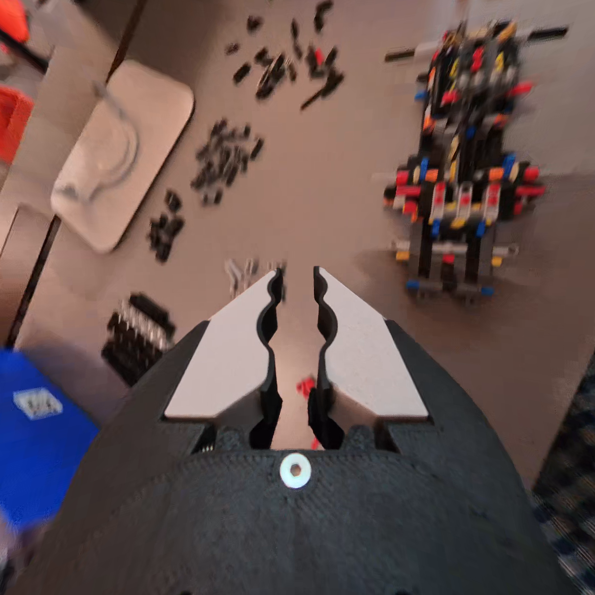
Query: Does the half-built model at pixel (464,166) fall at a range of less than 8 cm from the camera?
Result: No.
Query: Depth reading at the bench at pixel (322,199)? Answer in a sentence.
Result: From where the picture was taken, the bench at pixel (322,199) is about 23.6 cm away.
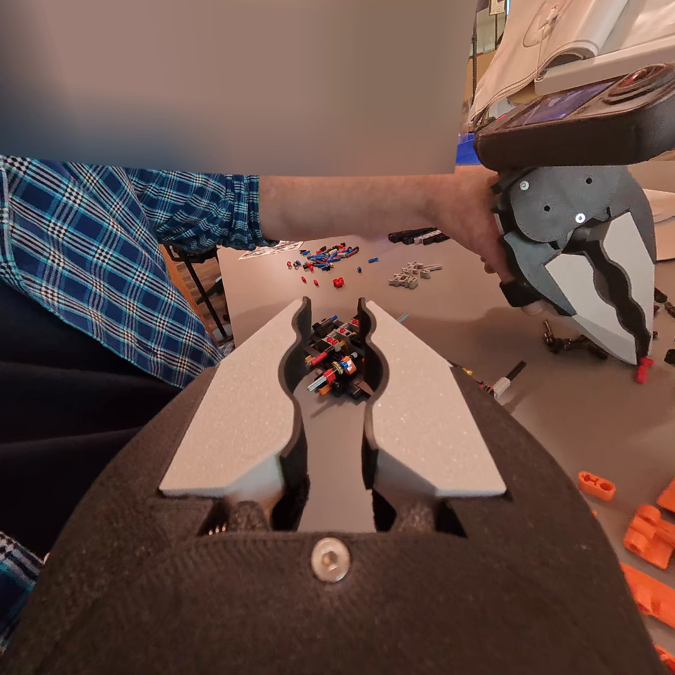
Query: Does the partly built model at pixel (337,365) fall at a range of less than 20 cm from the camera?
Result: No.
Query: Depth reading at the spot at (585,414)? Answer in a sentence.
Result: From where the picture was taken, the spot at (585,414) is about 21.8 cm away.
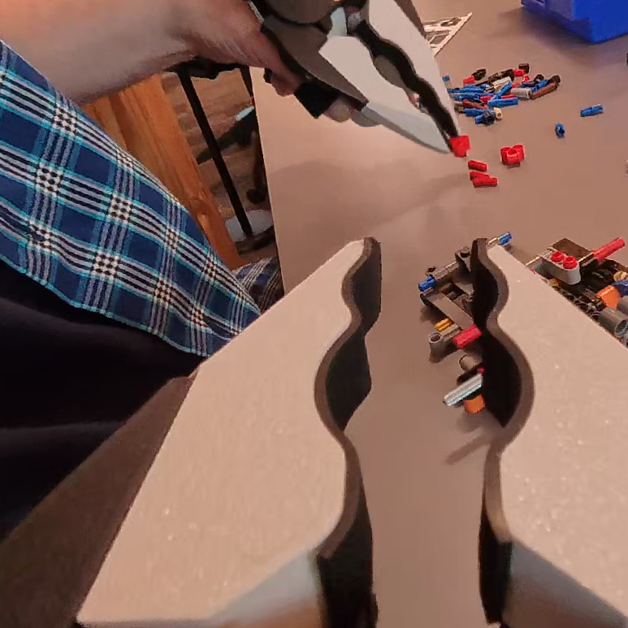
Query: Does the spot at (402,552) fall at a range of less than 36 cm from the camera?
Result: Yes.
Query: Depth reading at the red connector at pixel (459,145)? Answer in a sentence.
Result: From where the picture was taken, the red connector at pixel (459,145) is about 41.3 cm away.
